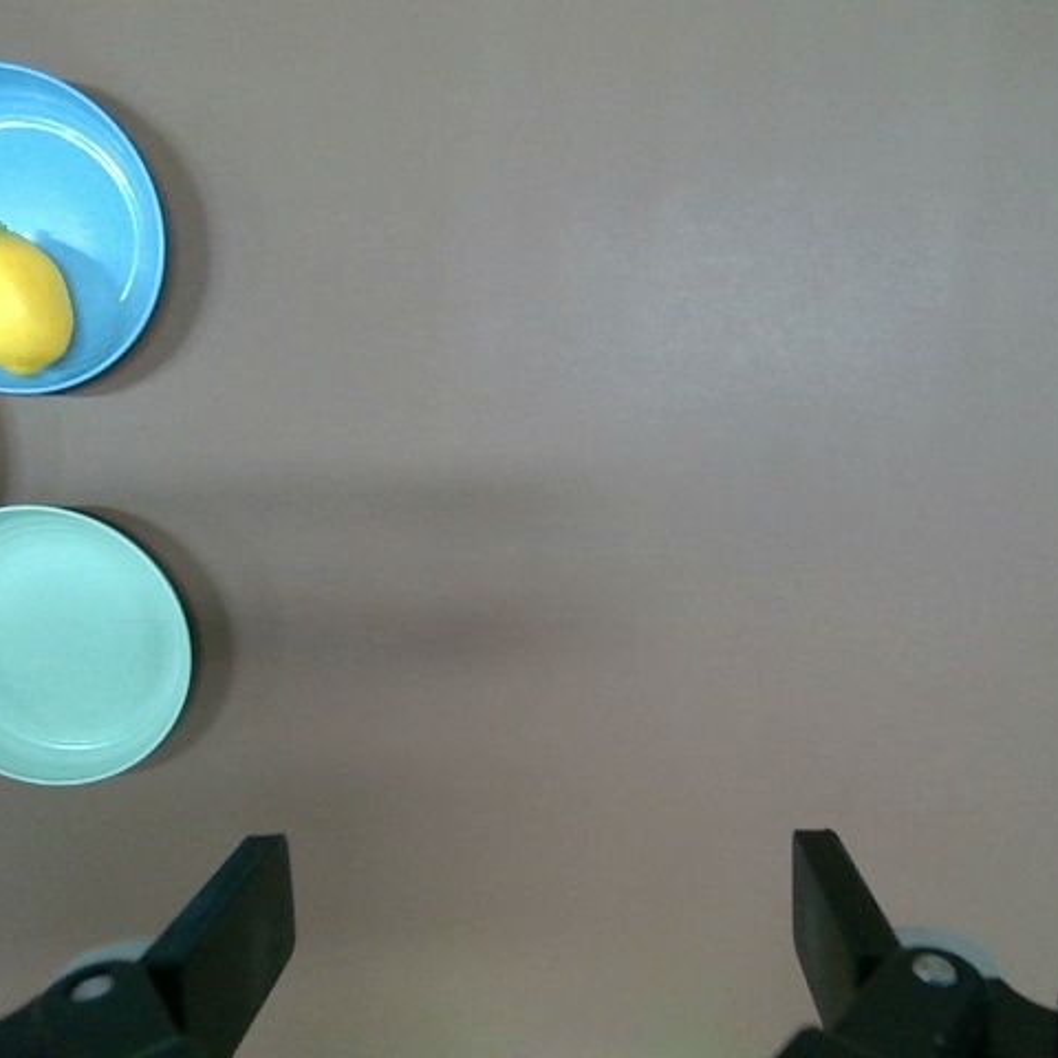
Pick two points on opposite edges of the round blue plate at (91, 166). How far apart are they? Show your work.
Real size: about 19.6 cm
Opposite edges: (28, 69), (28, 393)
Size in the image = 393 - 69 = 324 px
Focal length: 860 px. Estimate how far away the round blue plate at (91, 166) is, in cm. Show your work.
Distance from the camera = focal length * real size / size in the image = 860 * 19.6 / 324 = 52.0 cm
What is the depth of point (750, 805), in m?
0.625
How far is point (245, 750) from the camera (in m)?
0.617
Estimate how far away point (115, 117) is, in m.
0.540
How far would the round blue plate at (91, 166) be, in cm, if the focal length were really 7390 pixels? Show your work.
Distance from the camera = focal length * real size / size in the image = 7390 * 19.6 / 324 = 447.0 cm
